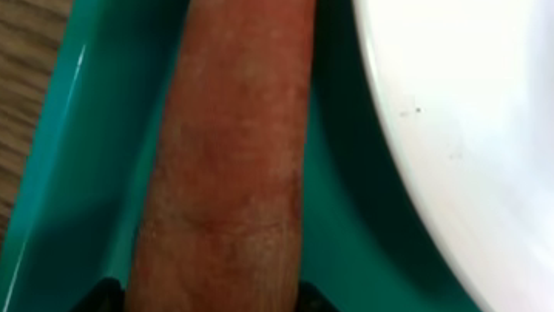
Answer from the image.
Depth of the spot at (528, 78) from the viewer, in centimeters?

Looks like 9.0 centimeters.

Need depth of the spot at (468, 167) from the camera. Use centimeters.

Approximately 8.6 centimeters.

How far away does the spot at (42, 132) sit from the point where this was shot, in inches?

Somewhere near 3.3 inches.

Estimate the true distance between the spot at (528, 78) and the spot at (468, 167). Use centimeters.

approx 1.9 centimeters

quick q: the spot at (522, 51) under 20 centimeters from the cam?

Yes

